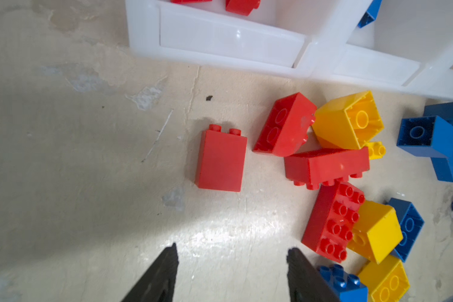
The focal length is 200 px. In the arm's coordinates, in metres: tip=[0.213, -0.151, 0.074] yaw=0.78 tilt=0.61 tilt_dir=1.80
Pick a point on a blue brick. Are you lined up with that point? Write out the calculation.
Blue brick: pixel (426, 138)
Going straight down, the gripper lands at: (203, 221)
Error right in the picture ≈ 0.236 m
Error up in the picture ≈ 0.062 m
Picture right, in the arm's axes = (cos(yaw), sin(yaw)) = (cos(0.78), sin(0.78)) = (0.711, 0.703)
Picture up, in the arm's axes = (-sin(yaw), cos(yaw)) = (-0.703, 0.711)
Move = error right * picture right + error up * picture up = 0.236 * (0.711, 0.703) + 0.062 * (-0.703, 0.711) = (0.124, 0.210) m
Goal = tip + move = (0.213, -0.151) + (0.124, 0.210) = (0.337, 0.059) m
Distance to move = sqrt(0.124^2 + 0.210^2) = 0.244 m
Lined up (within 0.02 m)? 0.244 >= 0.02, so no
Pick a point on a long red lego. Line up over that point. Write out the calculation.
Long red lego: pixel (324, 166)
Going straight down, the gripper lands at: (203, 221)
Error right in the picture ≈ 0.087 m
Error up in the picture ≈ 0.038 m
Picture right, in the arm's axes = (cos(yaw), sin(yaw)) = (cos(0.78), sin(0.78)) = (0.711, 0.703)
Picture up, in the arm's axes = (-sin(yaw), cos(yaw)) = (-0.703, 0.711)
Move = error right * picture right + error up * picture up = 0.087 * (0.711, 0.703) + 0.038 * (-0.703, 0.711) = (0.035, 0.088) m
Goal = tip + move = (0.213, -0.151) + (0.035, 0.088) = (0.248, -0.063) m
Distance to move = sqrt(0.035^2 + 0.088^2) = 0.095 m
Lined up before the move (within 0.02 m)? 0.095 >= 0.02, so no
